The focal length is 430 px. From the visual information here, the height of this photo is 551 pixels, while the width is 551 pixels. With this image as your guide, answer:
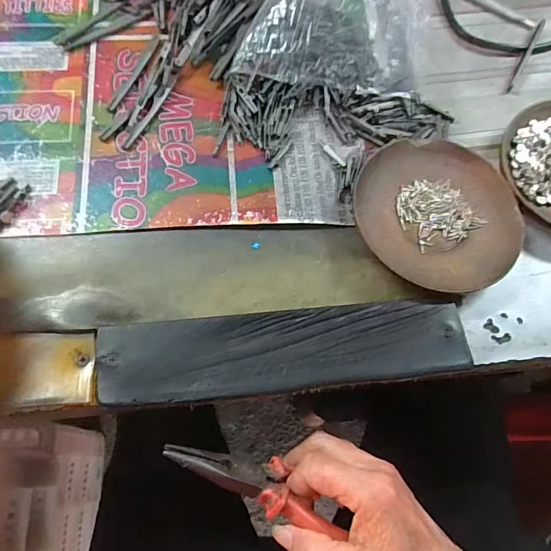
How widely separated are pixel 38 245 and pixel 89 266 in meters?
0.040

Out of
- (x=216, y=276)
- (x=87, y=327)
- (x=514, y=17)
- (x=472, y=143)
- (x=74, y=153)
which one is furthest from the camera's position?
(x=514, y=17)

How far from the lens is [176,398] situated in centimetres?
23.9

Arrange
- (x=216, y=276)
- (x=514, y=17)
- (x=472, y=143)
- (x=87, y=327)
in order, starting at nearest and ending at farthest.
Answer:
(x=87, y=327)
(x=216, y=276)
(x=472, y=143)
(x=514, y=17)

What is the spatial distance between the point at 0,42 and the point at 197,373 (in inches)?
12.42

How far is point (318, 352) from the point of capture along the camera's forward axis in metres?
0.259

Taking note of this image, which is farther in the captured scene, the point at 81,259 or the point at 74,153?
the point at 74,153

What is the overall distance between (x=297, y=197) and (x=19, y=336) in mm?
205

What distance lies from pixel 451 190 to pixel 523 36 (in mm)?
179

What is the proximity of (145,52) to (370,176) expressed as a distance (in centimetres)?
20.7

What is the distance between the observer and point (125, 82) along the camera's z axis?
349 mm

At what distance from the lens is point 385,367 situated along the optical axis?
10.28 inches

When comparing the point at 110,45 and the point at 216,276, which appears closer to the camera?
the point at 216,276

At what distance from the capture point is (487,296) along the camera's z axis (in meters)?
0.297

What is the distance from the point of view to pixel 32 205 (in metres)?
0.294

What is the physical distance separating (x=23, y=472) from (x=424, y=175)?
56.7cm

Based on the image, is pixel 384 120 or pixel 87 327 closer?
pixel 87 327

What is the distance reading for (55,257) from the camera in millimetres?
279

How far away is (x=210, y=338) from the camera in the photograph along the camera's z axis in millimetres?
254

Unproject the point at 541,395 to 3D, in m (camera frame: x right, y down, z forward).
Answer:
(0.508, 0.236, 0.823)

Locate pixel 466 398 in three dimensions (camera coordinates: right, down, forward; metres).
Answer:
(0.216, 0.143, 0.482)

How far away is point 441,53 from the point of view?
38.6 centimetres

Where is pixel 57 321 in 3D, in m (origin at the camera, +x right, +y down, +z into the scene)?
(-0.136, 0.030, 0.255)
